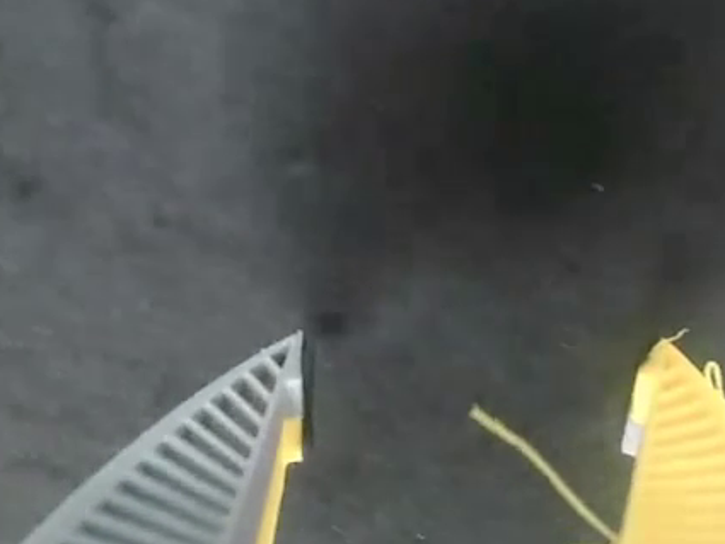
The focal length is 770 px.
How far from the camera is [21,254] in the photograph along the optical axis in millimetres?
130

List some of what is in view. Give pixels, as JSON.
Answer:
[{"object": "yellow thread", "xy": [539, 461]}]

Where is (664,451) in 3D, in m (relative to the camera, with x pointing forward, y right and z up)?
(0.101, 0.039, -0.023)

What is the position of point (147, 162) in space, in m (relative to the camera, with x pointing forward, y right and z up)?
(0.119, -0.033, 0.017)

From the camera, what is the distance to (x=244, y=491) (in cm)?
9.7

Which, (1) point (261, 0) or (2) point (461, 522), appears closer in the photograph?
(1) point (261, 0)

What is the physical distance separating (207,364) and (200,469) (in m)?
0.05

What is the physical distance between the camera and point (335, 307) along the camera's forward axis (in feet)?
0.45

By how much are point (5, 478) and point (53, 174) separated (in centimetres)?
7.7

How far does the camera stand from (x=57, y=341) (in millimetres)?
142

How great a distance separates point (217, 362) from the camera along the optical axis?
144mm

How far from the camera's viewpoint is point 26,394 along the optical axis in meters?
0.15

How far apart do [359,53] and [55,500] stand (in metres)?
0.12

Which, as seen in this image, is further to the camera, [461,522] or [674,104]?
[461,522]

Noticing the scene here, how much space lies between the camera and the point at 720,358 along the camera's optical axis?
0.15 m

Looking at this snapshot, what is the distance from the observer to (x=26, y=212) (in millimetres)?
125

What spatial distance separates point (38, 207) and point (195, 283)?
27mm
